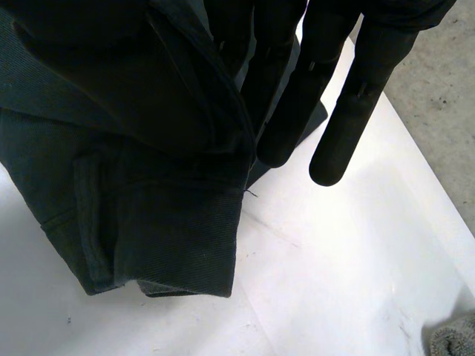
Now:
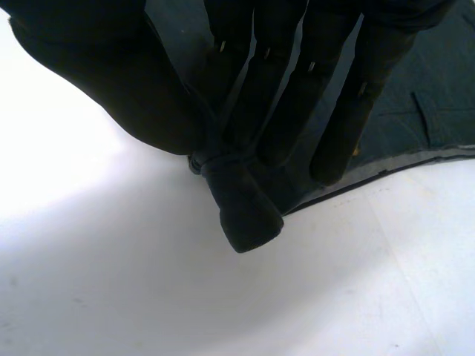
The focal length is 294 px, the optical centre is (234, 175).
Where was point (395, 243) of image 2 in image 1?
[264, 314]
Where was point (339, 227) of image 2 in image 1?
[202, 312]
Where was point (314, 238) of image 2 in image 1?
[171, 335]
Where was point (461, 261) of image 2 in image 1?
[324, 314]
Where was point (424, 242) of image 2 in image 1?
[292, 304]
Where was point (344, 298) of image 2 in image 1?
out of view
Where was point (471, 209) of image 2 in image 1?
[331, 257]
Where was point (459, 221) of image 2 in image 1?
[321, 272]
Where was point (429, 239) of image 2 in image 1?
[296, 299]
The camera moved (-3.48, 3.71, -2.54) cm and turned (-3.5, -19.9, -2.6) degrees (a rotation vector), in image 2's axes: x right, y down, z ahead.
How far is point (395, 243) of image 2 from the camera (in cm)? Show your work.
Same point in image 1: (264, 314)
Lens distortion: small
With the camera's turn undone = (264, 314) rotated by (3.5, 19.9, 2.6) degrees = (366, 309)
Shift in y = 309 - 243 = 66 px
Pixels from centre = 309 - 175 = 134 px
Depth = (focal length · move down - pixels from centre · move ahead) / shift = (294 · 3.71 - 134 · (-2.54)) / 66 = (1090.74 - (-340.36)) / 66 = 1431.1 / 66 = 21.7 cm
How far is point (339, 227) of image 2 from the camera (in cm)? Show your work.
Same point in image 1: (202, 312)
Lens distortion: small
With the camera's turn undone = (202, 312) rotated by (3.5, 19.9, 2.6) degrees = (299, 294)
Shift in y = 294 - 227 = 67 px
Pixels from centre = 294 - 175 = 119 px
Depth = (focal length · move down - pixels from centre · move ahead) / shift = (294 · 3.71 - 119 · (-2.54)) / 67 = (1090.74 - (-302.26)) / 67 = 1393 / 67 = 20.8 cm
